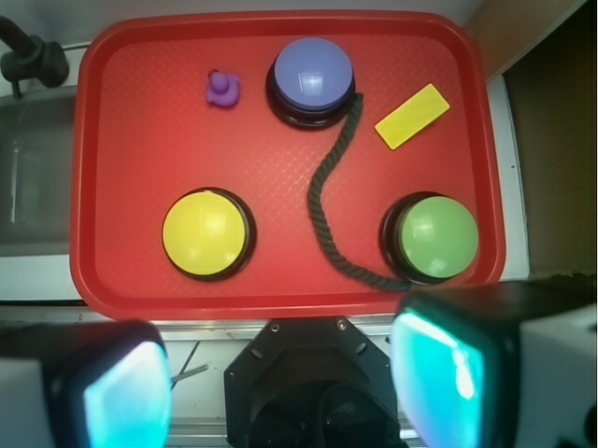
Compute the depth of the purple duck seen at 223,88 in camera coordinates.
~29.4cm
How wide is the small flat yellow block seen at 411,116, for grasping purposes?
~3.2cm
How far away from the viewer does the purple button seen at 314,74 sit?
~28.0cm
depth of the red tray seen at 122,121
~30.2cm
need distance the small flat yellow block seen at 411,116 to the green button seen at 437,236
~12.3cm
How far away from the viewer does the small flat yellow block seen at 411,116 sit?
~29.6cm
